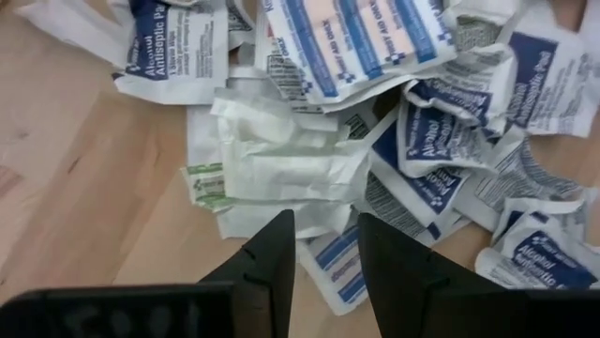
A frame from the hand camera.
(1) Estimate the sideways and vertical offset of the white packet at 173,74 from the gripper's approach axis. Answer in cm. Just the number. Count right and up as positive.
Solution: [-6.2, 5.1]
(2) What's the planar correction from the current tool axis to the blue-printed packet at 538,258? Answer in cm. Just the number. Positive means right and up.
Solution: [9.1, -2.4]
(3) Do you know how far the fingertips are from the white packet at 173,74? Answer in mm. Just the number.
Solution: 85
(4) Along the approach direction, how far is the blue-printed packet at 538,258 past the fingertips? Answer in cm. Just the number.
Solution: 1.2
